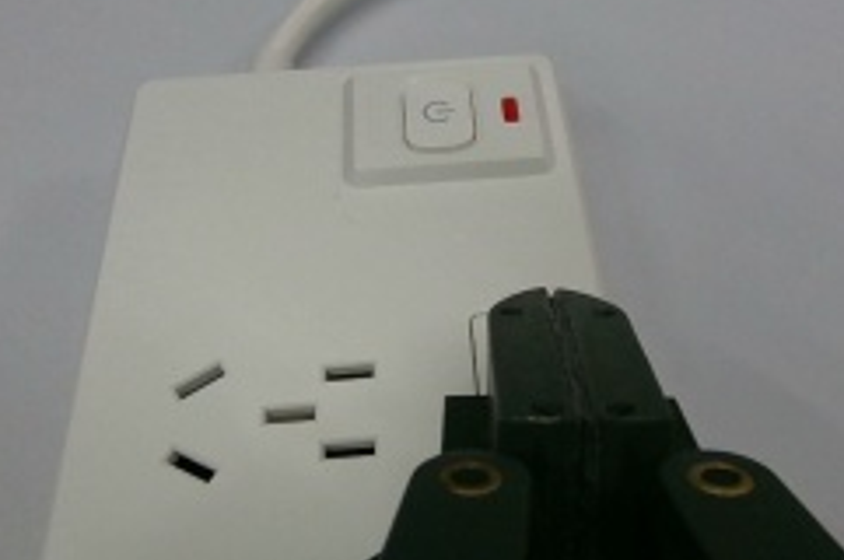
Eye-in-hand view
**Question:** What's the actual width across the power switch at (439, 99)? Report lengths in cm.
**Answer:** ~1.3 cm

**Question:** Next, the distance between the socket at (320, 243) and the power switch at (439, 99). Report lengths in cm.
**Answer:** ~3.7 cm

